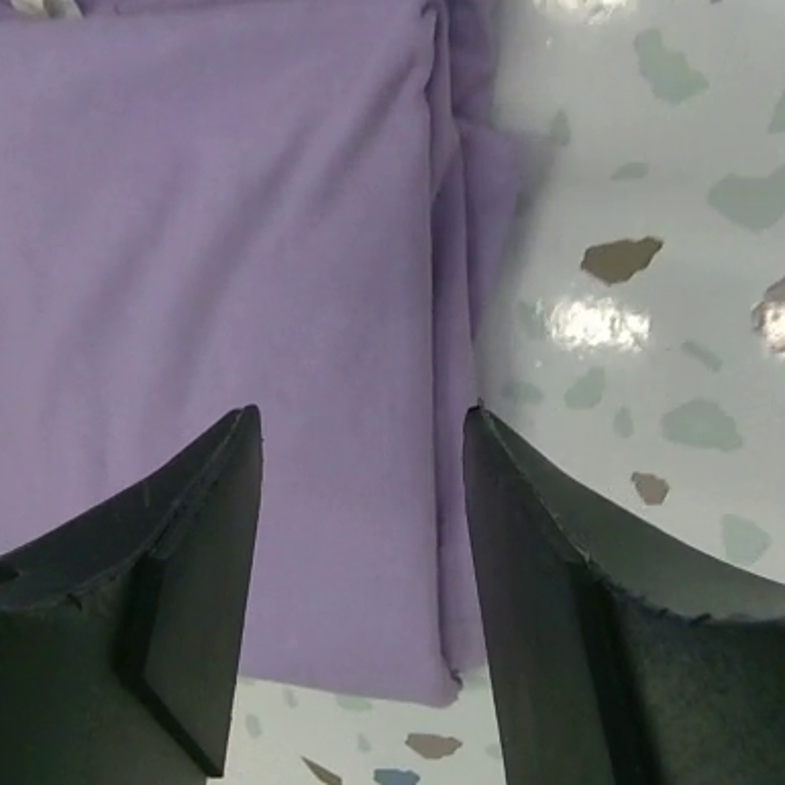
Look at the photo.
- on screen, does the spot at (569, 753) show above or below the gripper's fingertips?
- below
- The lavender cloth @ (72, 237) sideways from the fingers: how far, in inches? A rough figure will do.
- 3 inches to the left
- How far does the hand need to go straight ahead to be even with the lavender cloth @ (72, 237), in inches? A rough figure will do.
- about 3 inches
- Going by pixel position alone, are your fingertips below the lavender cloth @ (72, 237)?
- yes
